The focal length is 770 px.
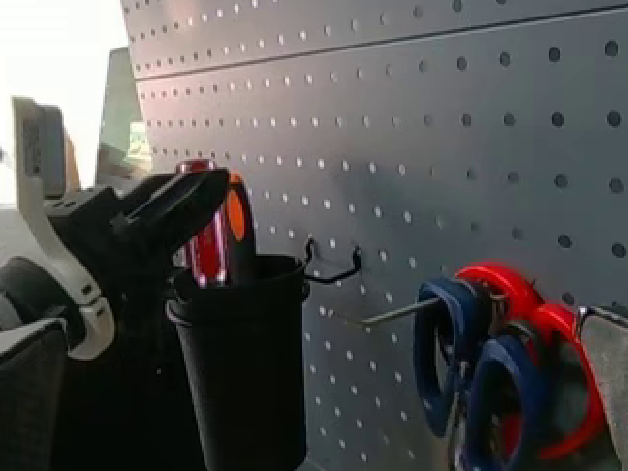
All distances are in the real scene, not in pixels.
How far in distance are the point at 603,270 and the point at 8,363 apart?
25.1 cm

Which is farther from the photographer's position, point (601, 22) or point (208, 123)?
point (208, 123)

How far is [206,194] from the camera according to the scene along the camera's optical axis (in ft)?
1.253

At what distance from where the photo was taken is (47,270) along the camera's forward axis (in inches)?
12.07

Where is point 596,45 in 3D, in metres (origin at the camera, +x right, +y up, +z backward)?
(0.094, 0.064, -0.270)

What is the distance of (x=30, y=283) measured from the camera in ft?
0.994

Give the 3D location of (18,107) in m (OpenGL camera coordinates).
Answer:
(-0.115, 0.050, -0.291)

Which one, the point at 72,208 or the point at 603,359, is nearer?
the point at 603,359

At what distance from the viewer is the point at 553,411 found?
0.317 metres

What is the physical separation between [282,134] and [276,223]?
0.214 ft

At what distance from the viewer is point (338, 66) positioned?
394 mm

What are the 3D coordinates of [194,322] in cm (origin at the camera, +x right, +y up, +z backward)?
(-6.2, -4.5, -39.0)

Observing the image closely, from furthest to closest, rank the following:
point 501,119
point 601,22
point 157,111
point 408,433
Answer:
point 157,111
point 408,433
point 501,119
point 601,22

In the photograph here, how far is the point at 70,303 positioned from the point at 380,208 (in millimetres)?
166

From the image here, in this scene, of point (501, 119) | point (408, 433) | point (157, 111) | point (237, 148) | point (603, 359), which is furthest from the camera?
point (157, 111)

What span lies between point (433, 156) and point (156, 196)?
13.2 cm

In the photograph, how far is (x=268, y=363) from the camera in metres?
0.401

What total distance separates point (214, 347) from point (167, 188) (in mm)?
86

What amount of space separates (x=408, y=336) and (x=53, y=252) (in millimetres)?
191

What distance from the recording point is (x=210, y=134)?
54.9cm

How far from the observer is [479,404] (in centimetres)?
32.3

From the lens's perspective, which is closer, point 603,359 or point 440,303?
point 603,359

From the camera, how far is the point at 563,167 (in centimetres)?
29.4
